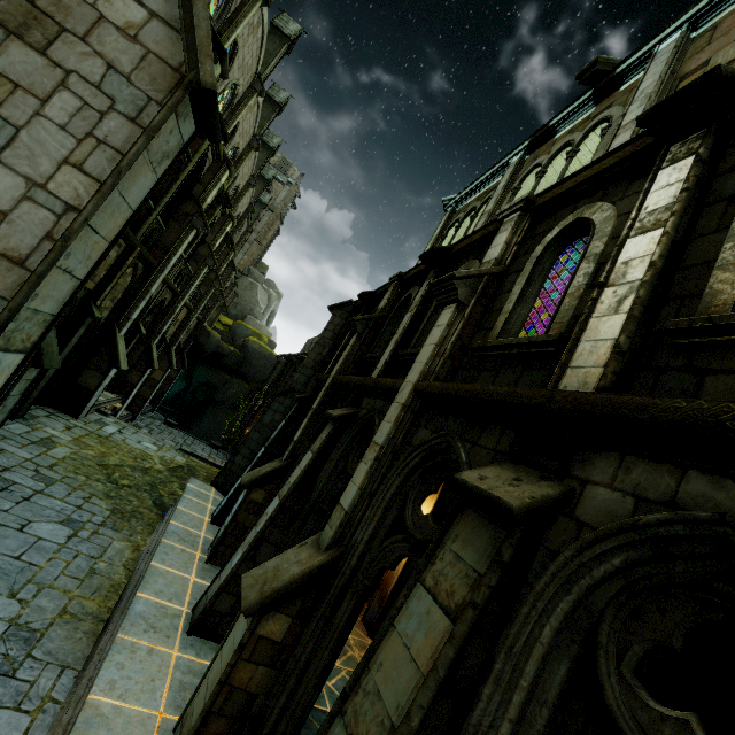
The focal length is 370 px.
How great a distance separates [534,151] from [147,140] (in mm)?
10621

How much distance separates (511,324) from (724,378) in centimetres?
265

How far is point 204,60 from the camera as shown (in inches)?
176

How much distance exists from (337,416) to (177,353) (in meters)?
28.9

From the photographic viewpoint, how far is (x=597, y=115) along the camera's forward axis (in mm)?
8625

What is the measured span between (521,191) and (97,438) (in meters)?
16.5

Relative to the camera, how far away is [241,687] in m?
4.46

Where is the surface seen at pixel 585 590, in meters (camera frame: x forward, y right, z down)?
(2.23, 1.32, 1.36)

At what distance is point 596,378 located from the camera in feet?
9.93

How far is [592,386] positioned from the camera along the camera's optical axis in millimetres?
3021

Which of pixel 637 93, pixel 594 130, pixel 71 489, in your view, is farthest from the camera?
pixel 71 489

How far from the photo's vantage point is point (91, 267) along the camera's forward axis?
4887 mm

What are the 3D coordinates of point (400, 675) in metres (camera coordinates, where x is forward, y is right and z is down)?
(2.54, 0.23, 2.13)

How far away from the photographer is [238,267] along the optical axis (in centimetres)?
4747

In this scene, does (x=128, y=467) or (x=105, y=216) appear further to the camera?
(x=128, y=467)

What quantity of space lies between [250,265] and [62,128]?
47417 mm

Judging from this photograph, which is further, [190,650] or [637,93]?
[637,93]

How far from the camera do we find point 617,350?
2.96 meters

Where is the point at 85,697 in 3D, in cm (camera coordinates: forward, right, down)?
(469, -360, 421)

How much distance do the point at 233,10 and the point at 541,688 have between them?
23.4 metres

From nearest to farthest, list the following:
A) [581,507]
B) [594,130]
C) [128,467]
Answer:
[581,507] < [594,130] < [128,467]

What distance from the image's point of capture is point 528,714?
223 centimetres
